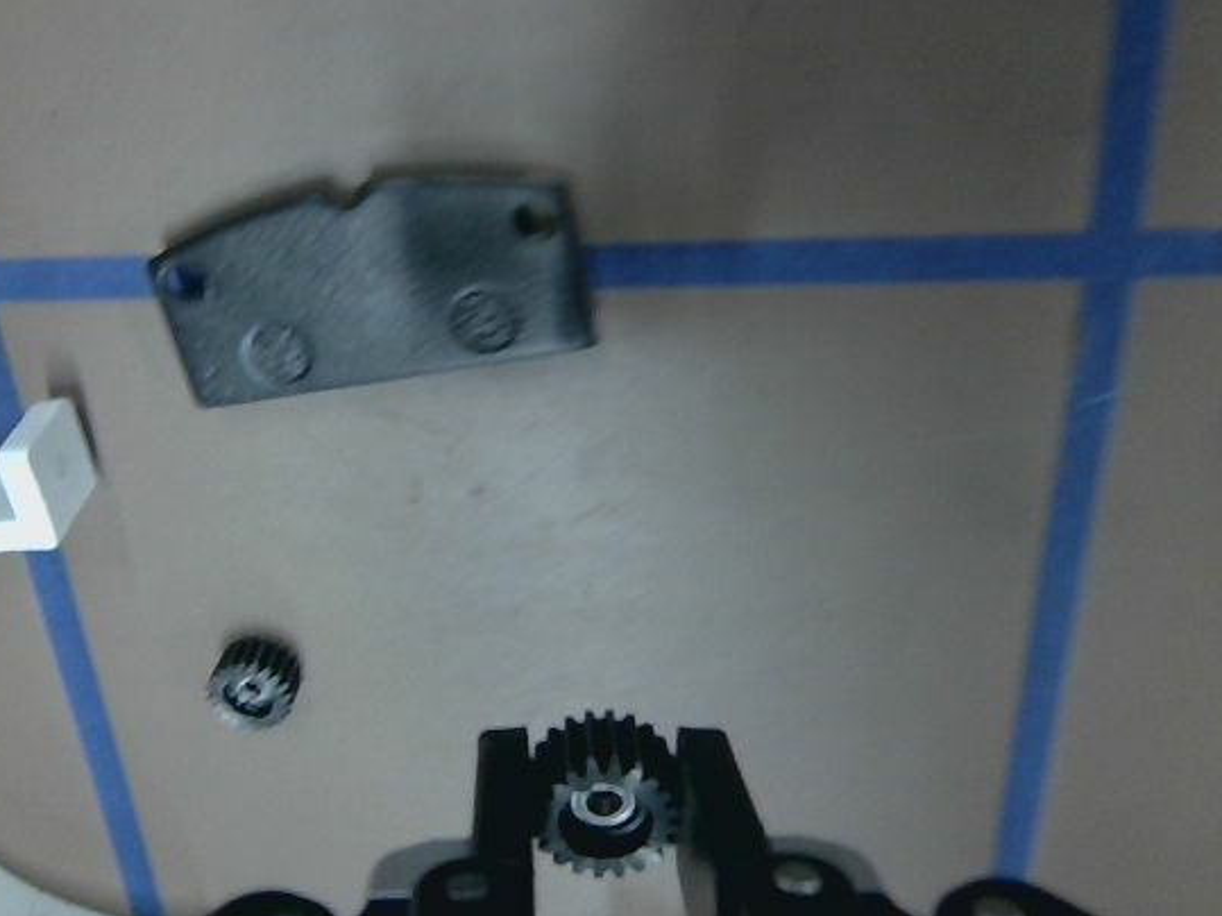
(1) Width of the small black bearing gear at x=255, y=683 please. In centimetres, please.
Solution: 2.1 centimetres
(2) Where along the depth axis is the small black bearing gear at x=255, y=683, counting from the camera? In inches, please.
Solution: 9.9 inches
